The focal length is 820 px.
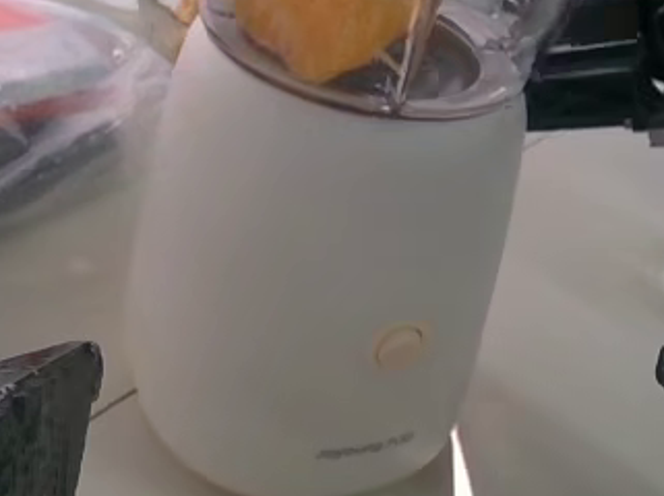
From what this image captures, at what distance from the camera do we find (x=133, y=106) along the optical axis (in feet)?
1.44

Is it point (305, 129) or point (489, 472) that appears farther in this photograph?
point (489, 472)

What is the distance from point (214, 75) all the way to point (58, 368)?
0.17 m

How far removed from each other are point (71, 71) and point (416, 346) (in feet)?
0.80

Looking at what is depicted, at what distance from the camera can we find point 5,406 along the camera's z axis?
0.07 m

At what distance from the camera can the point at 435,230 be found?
0.25 m

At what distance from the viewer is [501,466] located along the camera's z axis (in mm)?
339

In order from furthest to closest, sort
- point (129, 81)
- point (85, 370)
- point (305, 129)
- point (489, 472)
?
1. point (129, 81)
2. point (489, 472)
3. point (305, 129)
4. point (85, 370)

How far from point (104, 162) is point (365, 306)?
231mm

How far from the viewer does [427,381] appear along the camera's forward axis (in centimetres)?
28.5

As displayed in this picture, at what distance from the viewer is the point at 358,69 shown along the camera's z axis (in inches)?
9.04

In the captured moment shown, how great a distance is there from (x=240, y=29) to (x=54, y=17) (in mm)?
247

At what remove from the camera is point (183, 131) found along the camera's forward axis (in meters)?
0.26

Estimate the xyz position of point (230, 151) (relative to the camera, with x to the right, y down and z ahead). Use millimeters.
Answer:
(-30, -28, 246)

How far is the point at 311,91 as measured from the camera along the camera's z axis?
231 millimetres

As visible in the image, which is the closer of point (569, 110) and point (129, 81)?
point (569, 110)

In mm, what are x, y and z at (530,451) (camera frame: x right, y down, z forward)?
(85, 88, 349)

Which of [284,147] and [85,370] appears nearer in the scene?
[85,370]

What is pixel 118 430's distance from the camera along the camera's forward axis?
314 millimetres

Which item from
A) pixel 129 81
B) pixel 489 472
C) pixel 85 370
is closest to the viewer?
pixel 85 370

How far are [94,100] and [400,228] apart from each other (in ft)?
0.78

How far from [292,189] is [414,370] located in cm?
8.0

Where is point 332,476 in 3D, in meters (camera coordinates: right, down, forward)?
(0.000, 0.083, 0.292)
